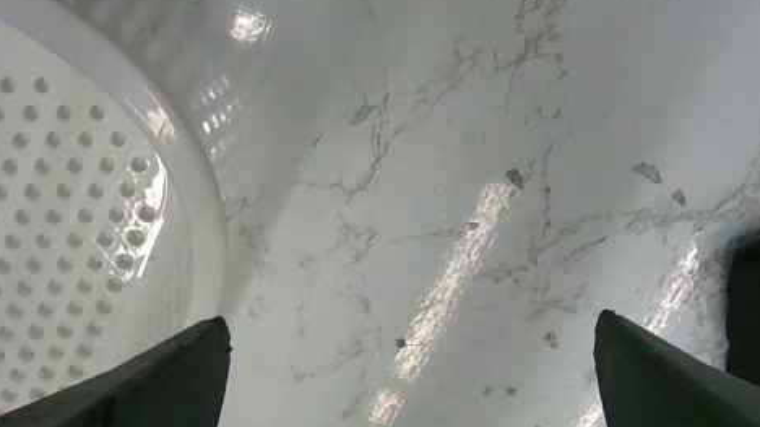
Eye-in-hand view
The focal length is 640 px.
After exchanging the two side halves of this picture, would the left half contain the part of the white perforated basket @ <52, 249>? -> No.
Want the white perforated basket @ <52, 249> farther from the image centre? Push it from which side, left or right? -> Right.
